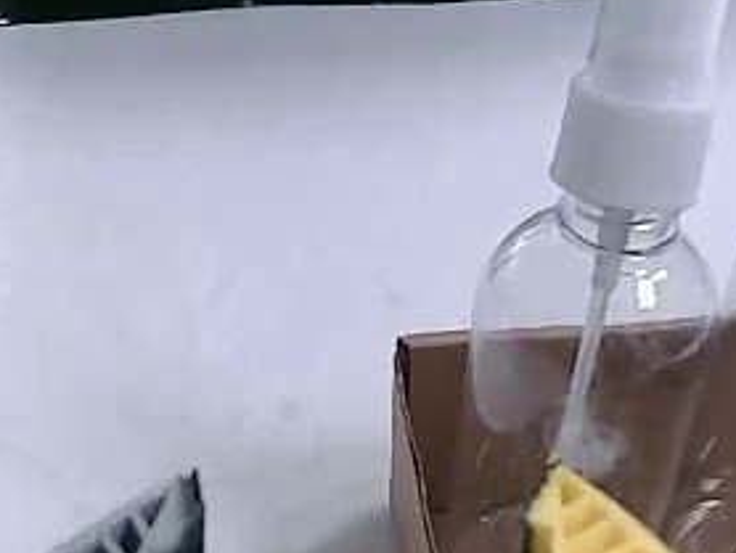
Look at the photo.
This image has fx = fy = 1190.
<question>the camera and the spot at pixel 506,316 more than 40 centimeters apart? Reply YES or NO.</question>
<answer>NO.</answer>
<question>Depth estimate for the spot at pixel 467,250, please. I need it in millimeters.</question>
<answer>360 millimeters.</answer>
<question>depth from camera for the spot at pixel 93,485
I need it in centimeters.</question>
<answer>28.4 centimeters.</answer>
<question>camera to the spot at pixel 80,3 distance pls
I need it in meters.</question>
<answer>0.639 meters.</answer>
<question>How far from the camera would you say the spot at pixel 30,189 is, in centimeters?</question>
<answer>37.7 centimeters.</answer>
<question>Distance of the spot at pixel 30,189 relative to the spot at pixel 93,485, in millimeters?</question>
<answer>129 millimeters.</answer>
